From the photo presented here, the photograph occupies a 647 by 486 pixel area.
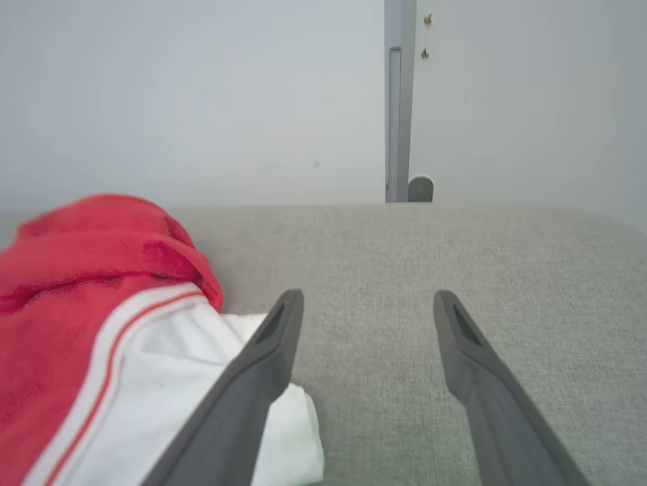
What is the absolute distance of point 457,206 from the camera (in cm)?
30.8

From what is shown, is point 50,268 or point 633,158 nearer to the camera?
point 50,268

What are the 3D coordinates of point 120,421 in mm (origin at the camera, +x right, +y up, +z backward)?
(-97, -86, -169)

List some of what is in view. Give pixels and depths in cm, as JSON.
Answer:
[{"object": "garment", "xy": [54, 337], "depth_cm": 18.4}, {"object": "grey cushion", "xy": [506, 270], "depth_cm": 23.5}, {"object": "grey post", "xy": [399, 101], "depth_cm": 45.2}]

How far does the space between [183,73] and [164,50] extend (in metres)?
0.030

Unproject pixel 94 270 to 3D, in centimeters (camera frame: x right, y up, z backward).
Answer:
(-12.4, -1.5, -19.4)

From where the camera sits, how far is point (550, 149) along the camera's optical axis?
48.4 cm

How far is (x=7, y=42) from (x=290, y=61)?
1.152 feet

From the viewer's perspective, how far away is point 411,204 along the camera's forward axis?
31.5 cm

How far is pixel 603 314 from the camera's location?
0.198 metres

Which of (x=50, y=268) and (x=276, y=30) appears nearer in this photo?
(x=50, y=268)

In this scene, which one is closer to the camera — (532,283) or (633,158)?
(532,283)

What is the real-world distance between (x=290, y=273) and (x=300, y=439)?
0.398 feet

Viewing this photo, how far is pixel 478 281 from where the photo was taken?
22.9 cm

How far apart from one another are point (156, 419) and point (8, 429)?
70 mm

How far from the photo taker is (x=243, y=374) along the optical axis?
0.076m

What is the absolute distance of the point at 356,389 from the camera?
7.12 inches

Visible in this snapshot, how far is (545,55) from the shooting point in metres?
0.407
